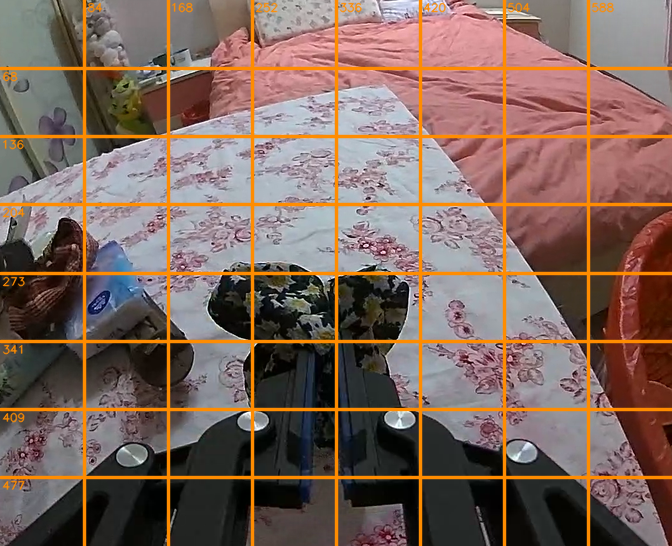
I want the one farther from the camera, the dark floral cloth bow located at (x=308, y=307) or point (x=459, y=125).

Farther: point (x=459, y=125)

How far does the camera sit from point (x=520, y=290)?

About 19.6 cm.

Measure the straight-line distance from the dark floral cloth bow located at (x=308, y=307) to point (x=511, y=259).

It's about 14.7 cm.

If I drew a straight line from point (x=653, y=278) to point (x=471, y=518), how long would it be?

About 29.9 cm apart.

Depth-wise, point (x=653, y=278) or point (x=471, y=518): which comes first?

Point (x=471, y=518) is nearer.

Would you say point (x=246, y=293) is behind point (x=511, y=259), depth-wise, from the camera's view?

No.

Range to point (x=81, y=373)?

The camera is 19.3 cm from point (x=81, y=373).

